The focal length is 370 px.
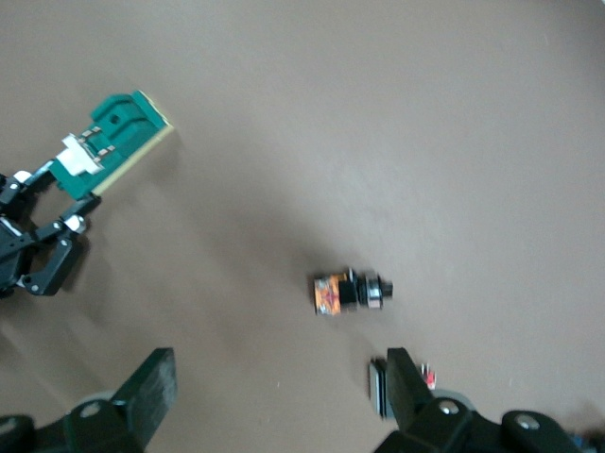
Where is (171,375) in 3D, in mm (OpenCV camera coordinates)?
(-54, 60, 147)

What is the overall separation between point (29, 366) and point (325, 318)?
0.336 meters

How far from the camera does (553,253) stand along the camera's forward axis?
36.9 cm

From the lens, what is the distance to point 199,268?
1.273 ft

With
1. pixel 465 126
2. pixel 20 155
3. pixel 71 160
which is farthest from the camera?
pixel 20 155

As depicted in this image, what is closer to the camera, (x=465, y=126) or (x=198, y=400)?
(x=465, y=126)

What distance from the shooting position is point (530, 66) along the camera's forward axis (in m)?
0.356

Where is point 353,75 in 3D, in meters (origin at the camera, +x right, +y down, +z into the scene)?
(0.048, -0.153, 0.366)

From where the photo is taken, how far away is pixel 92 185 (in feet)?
1.183

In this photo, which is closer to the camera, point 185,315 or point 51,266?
point 51,266

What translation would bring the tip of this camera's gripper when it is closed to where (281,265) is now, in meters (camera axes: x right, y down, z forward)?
(-0.014, -0.020, 0.220)

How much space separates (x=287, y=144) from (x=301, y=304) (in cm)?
16.6

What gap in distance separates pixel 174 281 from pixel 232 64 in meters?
0.234

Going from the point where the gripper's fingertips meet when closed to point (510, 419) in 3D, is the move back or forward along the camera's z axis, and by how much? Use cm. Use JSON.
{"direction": "back", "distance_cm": 6.7}

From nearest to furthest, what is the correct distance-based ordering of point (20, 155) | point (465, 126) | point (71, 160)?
point (71, 160) < point (465, 126) < point (20, 155)

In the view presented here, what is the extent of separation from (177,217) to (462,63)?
32.9 cm

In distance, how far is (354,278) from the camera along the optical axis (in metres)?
0.354

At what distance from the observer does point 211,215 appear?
15.09 inches

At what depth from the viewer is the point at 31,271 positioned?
0.387m

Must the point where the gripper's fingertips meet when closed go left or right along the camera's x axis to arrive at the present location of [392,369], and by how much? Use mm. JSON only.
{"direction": "right", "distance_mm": 44}

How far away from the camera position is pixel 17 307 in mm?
402

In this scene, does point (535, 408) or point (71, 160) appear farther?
point (535, 408)

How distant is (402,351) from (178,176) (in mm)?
313

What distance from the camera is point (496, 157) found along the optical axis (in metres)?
0.365

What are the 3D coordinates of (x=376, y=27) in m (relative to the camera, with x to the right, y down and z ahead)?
(0.071, -0.199, 0.361)

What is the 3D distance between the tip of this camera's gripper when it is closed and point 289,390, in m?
0.257
